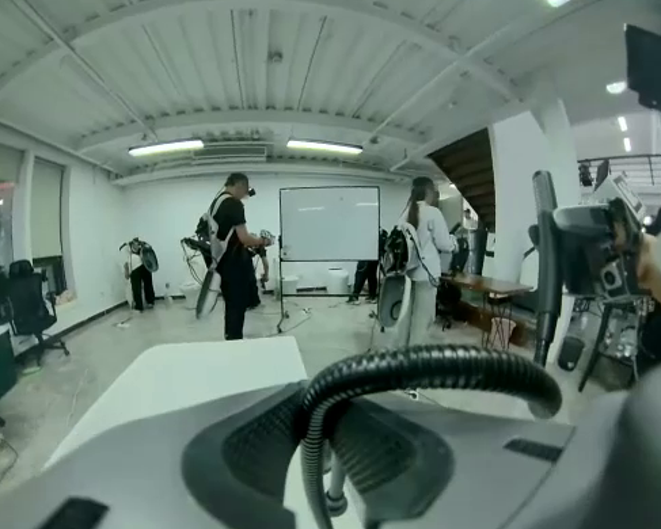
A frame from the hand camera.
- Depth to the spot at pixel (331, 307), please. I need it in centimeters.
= 304.5
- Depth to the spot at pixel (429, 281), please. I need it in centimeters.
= 151.0
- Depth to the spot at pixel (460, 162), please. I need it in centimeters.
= 314.6
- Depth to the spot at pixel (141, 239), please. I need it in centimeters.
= 294.9
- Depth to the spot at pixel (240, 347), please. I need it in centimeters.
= 82.6
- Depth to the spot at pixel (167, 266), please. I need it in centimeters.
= 315.8
